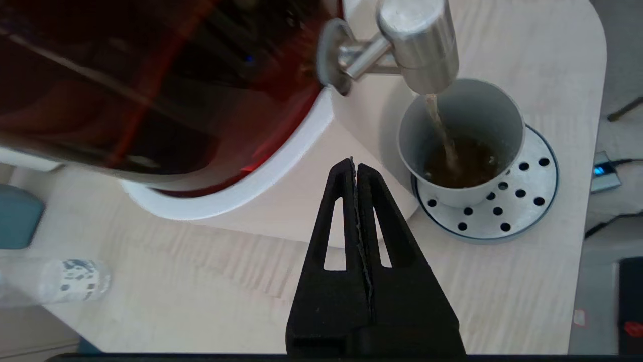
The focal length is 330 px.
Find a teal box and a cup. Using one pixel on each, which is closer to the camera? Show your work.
Teal box: at (18, 216), depth ~ 71.6 cm
Cup: at (483, 107), depth ~ 22.7 cm
Depths: 22.7 < 71.6
Closer to the camera: cup
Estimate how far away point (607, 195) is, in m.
0.86
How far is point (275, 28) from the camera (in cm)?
13.7
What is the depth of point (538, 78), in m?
0.34
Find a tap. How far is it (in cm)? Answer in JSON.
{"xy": [417, 45], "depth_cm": 12.7}
